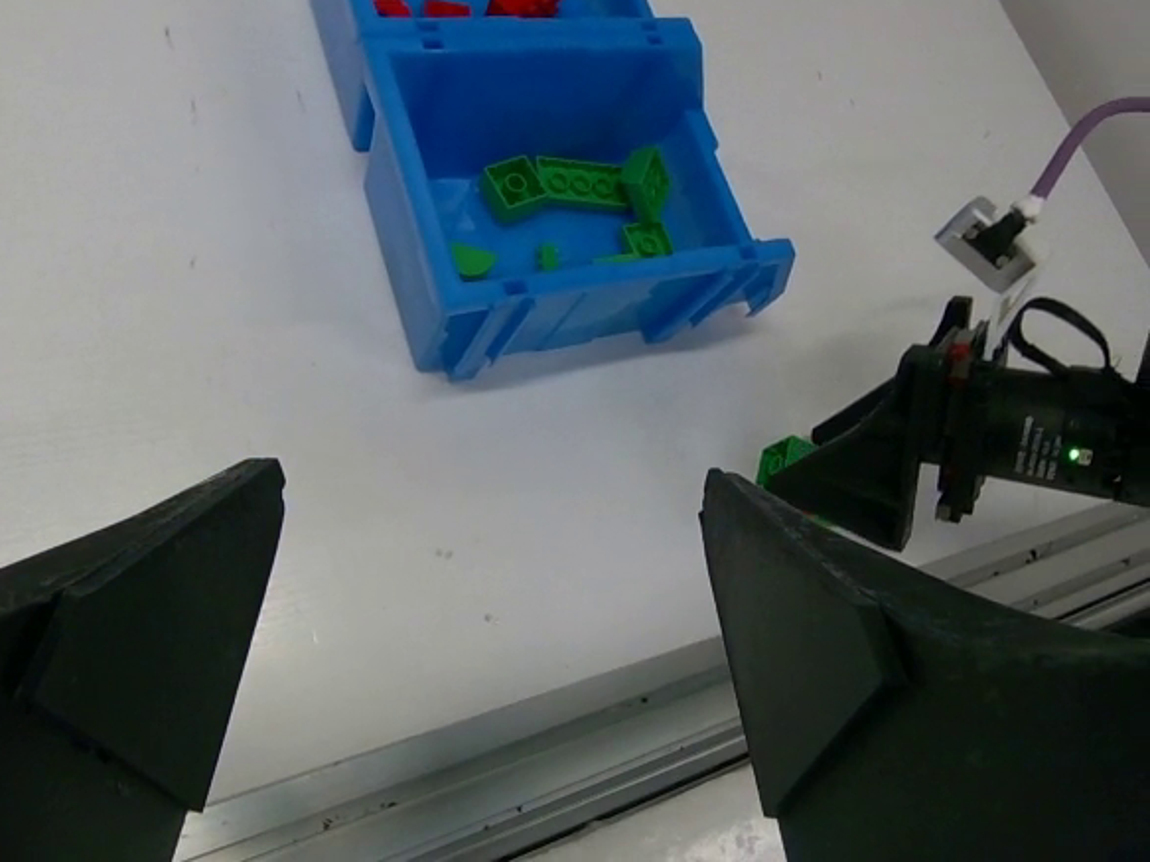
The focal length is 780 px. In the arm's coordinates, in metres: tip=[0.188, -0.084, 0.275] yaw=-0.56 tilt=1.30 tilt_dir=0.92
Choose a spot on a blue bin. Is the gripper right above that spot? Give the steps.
Blue bin: at (472, 97)
Spot straight below the gripper: (340, 631)
Gap right in the picture ≈ 0.036 m
Gap up in the picture ≈ 0.278 m
Picture right, in the arm's axes = (cos(yaw), sin(yaw)) = (cos(-0.56), sin(-0.56)) = (0.847, -0.531)
Picture up, in the arm's axes = (-sin(yaw), cos(yaw)) = (0.531, 0.847)
Move = gap right * picture right + gap up * picture up = 0.036 * (0.847, -0.531) + 0.278 * (0.531, 0.847) = (0.178, 0.216) m
New position = tip + move = (0.188, -0.084) + (0.178, 0.216) = (0.366, 0.132) m
Length of the move = sqrt(0.178^2 + 0.216^2) = 0.280 m
Lined up (within 0.02 m)? 0.280 >= 0.02, so no
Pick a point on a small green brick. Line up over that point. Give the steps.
Small green brick: at (647, 182)
Spot straight below the gripper: (340, 631)
Gap right in the picture ≈ 0.169 m
Gap up in the picture ≈ 0.289 m
Picture right, in the arm's axes = (cos(yaw), sin(yaw)) = (cos(-0.56), sin(-0.56)) = (0.847, -0.531)
Picture up, in the arm's axes = (-sin(yaw), cos(yaw)) = (0.531, 0.847)
Move = gap right * picture right + gap up * picture up = 0.169 * (0.847, -0.531) + 0.289 * (0.531, 0.847) = (0.297, 0.155) m
New position = tip + move = (0.188, -0.084) + (0.297, 0.155) = (0.485, 0.071) m
Length of the move = sqrt(0.297^2 + 0.155^2) = 0.335 m
Lined up to begin with (within 0.02 m)? 0.335 >= 0.02, so no
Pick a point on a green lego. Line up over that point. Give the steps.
Green lego: at (511, 190)
Spot straight below the gripper: (340, 631)
Gap right in the picture ≈ 0.078 m
Gap up in the picture ≈ 0.266 m
Picture right, in the arm's axes = (cos(yaw), sin(yaw)) = (cos(-0.56), sin(-0.56)) = (0.847, -0.531)
Picture up, in the arm's axes = (-sin(yaw), cos(yaw)) = (0.531, 0.847)
Move = gap right * picture right + gap up * picture up = 0.078 * (0.847, -0.531) + 0.266 * (0.531, 0.847) = (0.207, 0.184) m
New position = tip + move = (0.188, -0.084) + (0.207, 0.184) = (0.395, 0.100) m
Length of the move = sqrt(0.207^2 + 0.184^2) = 0.277 m
Lined up to begin with (within 0.02 m)? 0.277 >= 0.02, so no
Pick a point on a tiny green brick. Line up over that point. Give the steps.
Tiny green brick: at (482, 265)
Spot straight below the gripper: (340, 631)
Gap right in the picture ≈ 0.056 m
Gap up in the picture ≈ 0.198 m
Picture right, in the arm's axes = (cos(yaw), sin(yaw)) = (cos(-0.56), sin(-0.56)) = (0.847, -0.531)
Picture up, in the arm's axes = (-sin(yaw), cos(yaw)) = (0.531, 0.847)
Move = gap right * picture right + gap up * picture up = 0.056 * (0.847, -0.531) + 0.198 * (0.531, 0.847) = (0.153, 0.138) m
New position = tip + move = (0.188, -0.084) + (0.153, 0.138) = (0.341, 0.054) m
Length of the move = sqrt(0.153^2 + 0.138^2) = 0.206 m
Lined up to begin with (within 0.02 m)? 0.206 >= 0.02, so no
